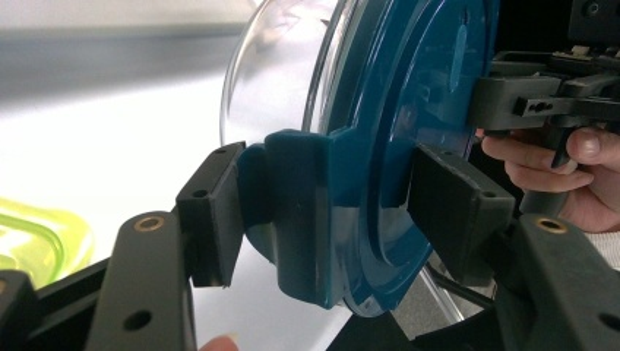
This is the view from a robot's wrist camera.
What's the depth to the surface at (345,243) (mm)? Roughly 95 millimetres from the viewpoint.
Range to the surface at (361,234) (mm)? I'd estimate 101 millimetres.
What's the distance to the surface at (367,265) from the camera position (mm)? Depth: 109 millimetres.
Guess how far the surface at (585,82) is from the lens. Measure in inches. It's roughly 5.9 inches from the lens.
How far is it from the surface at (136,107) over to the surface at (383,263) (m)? My estimate is 0.217 metres.
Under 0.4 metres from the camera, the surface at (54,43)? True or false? True.
